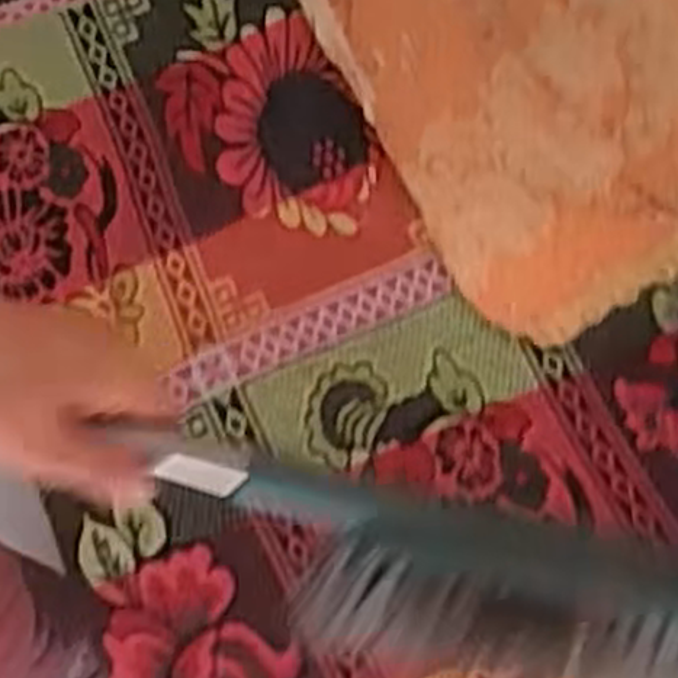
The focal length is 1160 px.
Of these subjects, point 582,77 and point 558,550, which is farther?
point 582,77

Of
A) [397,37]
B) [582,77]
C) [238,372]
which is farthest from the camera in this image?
[238,372]

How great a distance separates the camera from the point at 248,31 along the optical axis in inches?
33.97

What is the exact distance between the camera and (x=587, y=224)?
0.68 metres

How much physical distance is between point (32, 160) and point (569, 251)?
40.5cm

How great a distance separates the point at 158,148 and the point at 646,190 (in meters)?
0.38

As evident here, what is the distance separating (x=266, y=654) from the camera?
76.3 centimetres

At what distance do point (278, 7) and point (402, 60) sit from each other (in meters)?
0.19

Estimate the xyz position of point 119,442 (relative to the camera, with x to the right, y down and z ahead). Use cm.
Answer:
(-8.8, 4.1, 48.3)

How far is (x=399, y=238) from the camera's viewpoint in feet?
2.66

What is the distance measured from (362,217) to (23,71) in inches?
11.04

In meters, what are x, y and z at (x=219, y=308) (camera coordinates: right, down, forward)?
(-0.083, -0.022, 0.820)

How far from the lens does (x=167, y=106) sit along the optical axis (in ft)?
2.85

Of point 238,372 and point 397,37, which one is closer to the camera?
point 397,37

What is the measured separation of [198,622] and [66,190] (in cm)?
31.5

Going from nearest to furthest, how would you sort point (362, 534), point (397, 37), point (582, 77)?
point (362, 534), point (582, 77), point (397, 37)

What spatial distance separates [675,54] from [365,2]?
0.24 metres

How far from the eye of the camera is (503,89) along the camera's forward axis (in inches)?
26.15

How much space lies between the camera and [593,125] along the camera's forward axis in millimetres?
630

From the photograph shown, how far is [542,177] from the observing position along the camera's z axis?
0.67 meters

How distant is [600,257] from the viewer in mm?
692

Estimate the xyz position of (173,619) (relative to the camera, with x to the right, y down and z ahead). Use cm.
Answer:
(-10.6, 17.9, 78.6)

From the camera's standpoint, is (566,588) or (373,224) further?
(373,224)
